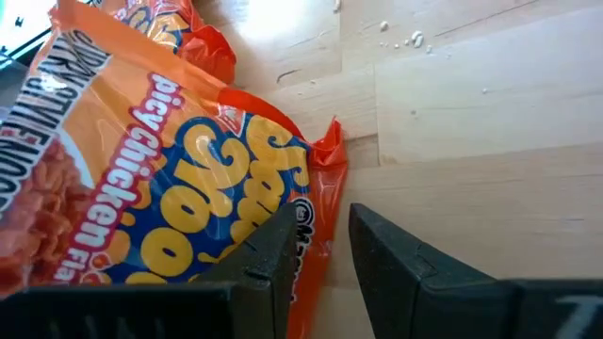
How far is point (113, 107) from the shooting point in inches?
3.39

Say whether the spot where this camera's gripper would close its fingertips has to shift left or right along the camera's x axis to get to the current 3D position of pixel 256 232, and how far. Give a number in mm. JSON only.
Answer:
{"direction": "left", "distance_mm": 22}

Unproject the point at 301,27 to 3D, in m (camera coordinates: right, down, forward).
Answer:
(0.001, -0.071, 0.155)

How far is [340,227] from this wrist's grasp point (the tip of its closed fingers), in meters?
0.012

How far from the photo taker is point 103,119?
3.32 inches

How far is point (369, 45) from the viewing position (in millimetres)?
133

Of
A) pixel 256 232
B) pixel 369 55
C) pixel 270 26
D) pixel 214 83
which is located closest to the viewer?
pixel 256 232

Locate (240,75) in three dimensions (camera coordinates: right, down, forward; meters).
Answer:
(-0.032, -0.051, 0.168)

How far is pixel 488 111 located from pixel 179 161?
103mm

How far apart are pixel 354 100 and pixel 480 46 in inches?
1.95

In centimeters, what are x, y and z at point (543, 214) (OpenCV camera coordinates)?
(7.3, 1.4, 9.0)

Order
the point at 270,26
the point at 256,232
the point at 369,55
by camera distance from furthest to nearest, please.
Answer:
the point at 270,26
the point at 369,55
the point at 256,232

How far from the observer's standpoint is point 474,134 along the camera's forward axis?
10.5 centimetres

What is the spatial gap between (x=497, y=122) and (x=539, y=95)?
0.015 m

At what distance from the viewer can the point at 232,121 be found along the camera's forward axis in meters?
0.100

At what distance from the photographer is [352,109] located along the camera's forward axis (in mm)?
129

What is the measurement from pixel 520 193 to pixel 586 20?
0.059m

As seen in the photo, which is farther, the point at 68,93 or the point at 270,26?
the point at 270,26

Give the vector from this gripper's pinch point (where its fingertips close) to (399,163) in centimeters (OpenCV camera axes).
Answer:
(2.7, -2.0, 0.5)

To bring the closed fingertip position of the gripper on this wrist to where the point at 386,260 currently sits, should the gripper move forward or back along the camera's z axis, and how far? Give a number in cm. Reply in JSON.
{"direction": "back", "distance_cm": 3.8}

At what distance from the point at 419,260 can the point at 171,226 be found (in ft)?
0.217

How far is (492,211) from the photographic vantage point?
0.097 metres

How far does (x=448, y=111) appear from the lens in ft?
0.363

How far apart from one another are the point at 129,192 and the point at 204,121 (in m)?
0.030

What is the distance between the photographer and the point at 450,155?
0.107 meters

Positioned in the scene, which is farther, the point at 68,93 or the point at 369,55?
the point at 369,55

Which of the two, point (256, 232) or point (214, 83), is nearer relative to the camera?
point (256, 232)
